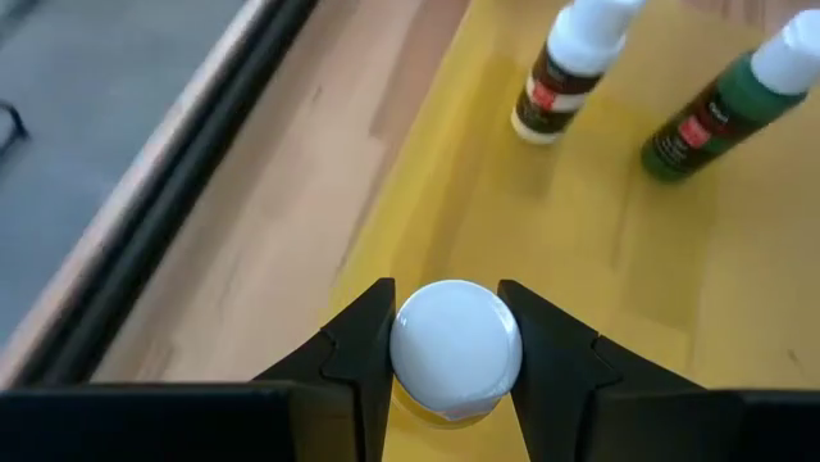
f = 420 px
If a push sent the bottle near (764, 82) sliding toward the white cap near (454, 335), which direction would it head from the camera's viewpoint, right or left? left
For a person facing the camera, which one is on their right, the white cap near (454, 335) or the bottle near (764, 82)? the white cap
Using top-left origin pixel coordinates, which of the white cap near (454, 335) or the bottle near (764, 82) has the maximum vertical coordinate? the white cap
